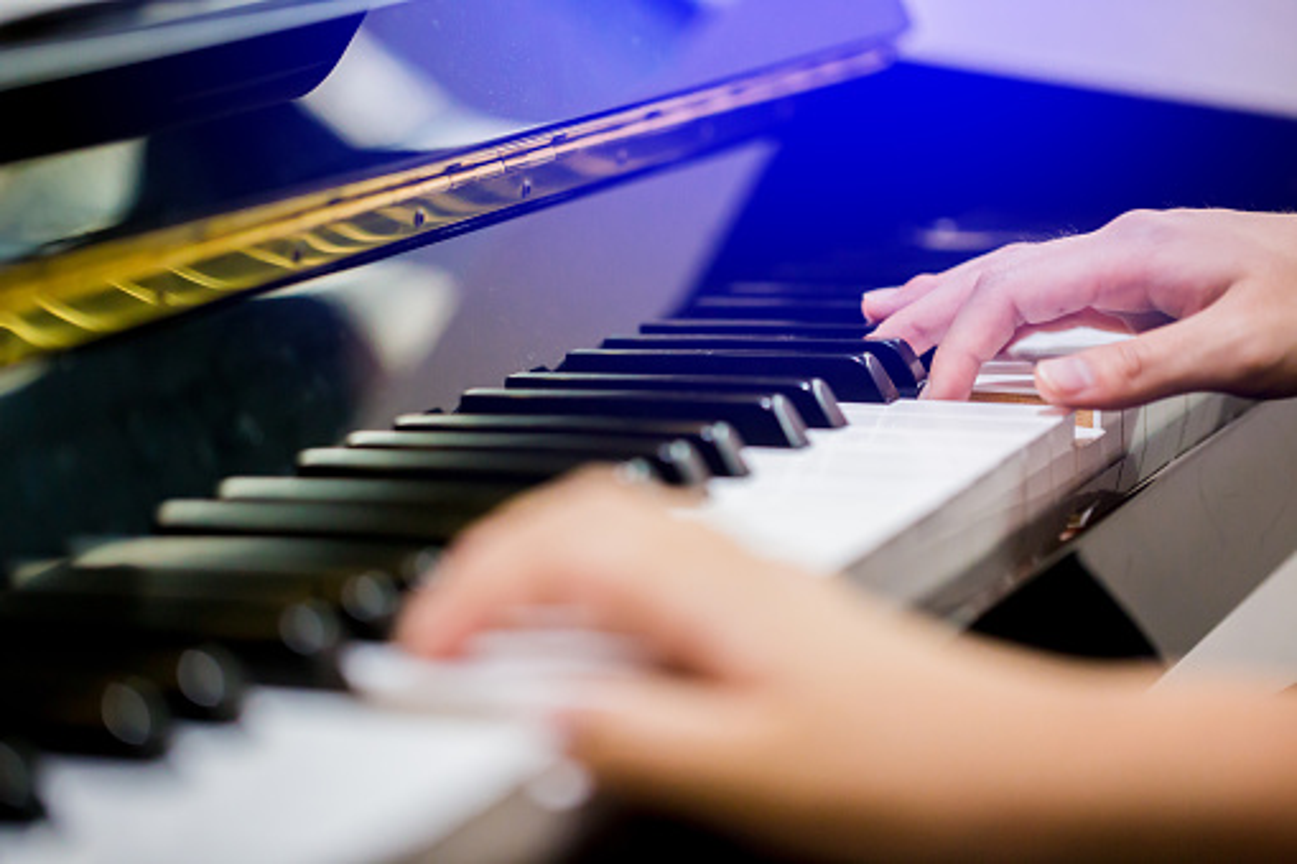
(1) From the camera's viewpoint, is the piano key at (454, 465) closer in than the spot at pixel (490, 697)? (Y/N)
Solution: N
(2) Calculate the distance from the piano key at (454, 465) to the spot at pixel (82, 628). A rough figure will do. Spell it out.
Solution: Eleven centimetres
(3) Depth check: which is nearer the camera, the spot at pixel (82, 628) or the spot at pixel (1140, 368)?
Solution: The spot at pixel (82, 628)
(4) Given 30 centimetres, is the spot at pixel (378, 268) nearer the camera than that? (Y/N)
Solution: N
